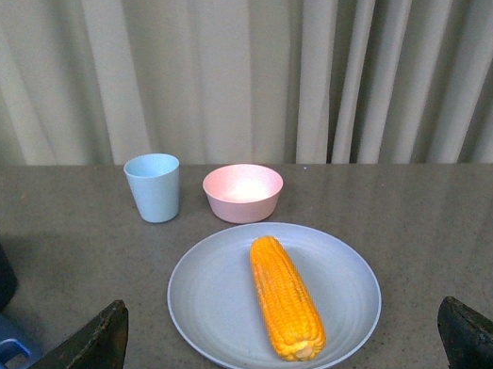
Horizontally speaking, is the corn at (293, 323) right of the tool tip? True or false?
True.
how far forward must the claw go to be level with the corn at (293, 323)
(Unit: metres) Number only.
0.17
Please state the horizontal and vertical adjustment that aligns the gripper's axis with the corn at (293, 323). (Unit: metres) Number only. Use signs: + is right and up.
0.03, -0.17
